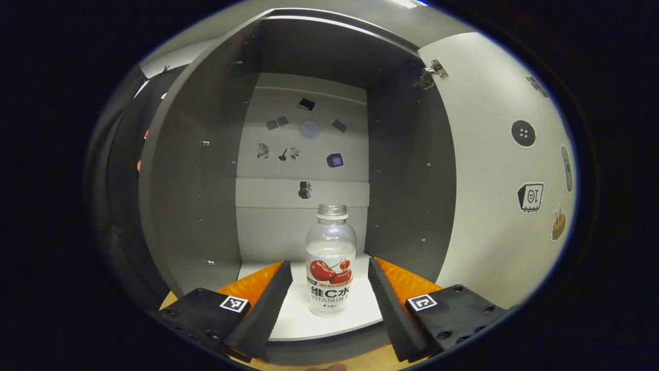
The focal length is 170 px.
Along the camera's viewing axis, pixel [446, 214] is 21.9 cm out.
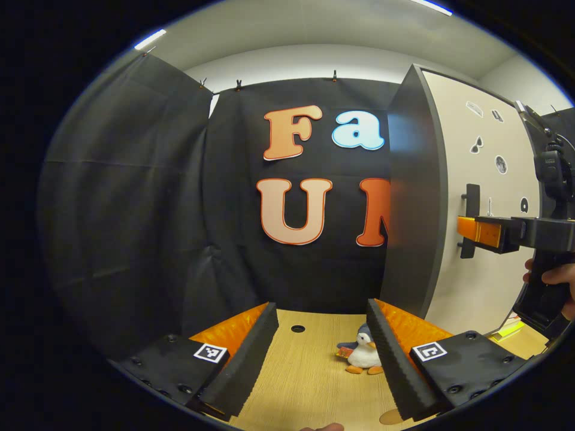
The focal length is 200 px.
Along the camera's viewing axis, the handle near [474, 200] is 20.4 cm out.
